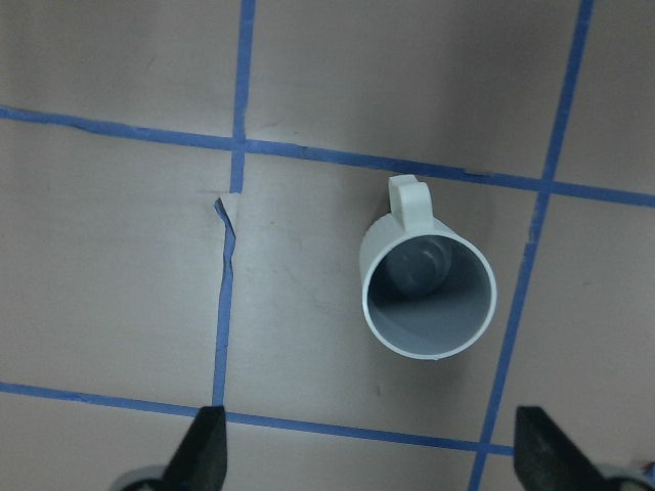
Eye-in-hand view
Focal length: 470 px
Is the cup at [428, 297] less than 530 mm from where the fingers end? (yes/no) Yes
